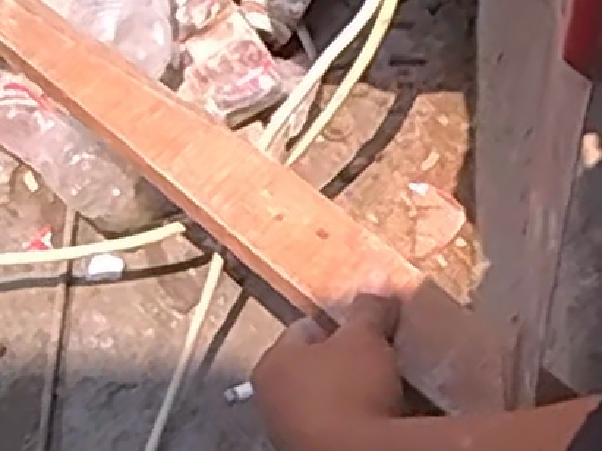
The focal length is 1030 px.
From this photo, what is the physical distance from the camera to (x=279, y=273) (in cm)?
58.3

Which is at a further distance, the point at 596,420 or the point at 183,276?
the point at 183,276

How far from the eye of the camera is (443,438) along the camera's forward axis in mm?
396

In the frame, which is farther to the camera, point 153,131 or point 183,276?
point 183,276

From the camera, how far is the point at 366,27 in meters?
0.696

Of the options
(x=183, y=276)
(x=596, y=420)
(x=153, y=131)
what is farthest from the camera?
(x=183, y=276)

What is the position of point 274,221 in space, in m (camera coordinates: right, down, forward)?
(-0.015, -0.002, 0.593)

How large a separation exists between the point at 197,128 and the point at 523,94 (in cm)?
23.6

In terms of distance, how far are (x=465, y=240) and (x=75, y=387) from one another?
0.330m

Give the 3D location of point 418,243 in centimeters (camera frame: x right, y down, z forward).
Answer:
(9.5, 1.4, 85.5)

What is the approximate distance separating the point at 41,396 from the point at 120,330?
0.078 m

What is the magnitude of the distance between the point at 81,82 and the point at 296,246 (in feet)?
0.573

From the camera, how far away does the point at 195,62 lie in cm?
86.2

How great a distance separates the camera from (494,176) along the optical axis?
31.36 inches

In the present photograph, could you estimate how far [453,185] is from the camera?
34.19 inches

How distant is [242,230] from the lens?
0.592m

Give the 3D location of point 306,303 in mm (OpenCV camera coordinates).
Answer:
(3, 43, 588)

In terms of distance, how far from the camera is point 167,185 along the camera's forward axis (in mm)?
610

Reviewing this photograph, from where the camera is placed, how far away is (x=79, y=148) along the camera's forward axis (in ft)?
2.420

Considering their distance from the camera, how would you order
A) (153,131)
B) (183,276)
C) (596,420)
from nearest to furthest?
1. (596,420)
2. (153,131)
3. (183,276)

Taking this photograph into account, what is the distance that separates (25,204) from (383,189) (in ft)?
0.980

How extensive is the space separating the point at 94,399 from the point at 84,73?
28.6cm
